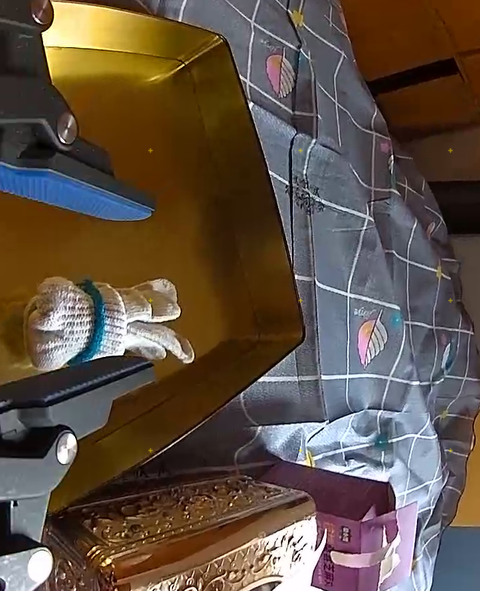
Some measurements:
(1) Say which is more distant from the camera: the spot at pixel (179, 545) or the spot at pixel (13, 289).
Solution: The spot at pixel (13, 289)
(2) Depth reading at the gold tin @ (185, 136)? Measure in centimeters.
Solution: 33.1 cm
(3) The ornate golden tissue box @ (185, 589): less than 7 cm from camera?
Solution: No
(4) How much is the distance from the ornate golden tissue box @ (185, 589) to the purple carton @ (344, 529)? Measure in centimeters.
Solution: 16.4 cm
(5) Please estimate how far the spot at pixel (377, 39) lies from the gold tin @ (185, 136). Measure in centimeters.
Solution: 90.6 cm
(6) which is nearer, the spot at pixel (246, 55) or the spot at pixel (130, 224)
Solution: The spot at pixel (130, 224)
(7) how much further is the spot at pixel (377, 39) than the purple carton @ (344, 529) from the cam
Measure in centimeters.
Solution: 63.5 cm
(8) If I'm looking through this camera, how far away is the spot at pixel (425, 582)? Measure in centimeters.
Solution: 65.6 cm
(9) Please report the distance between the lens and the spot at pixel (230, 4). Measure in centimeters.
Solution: 39.3 cm
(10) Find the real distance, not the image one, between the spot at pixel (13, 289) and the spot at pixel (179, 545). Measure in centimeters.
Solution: 17.0 cm
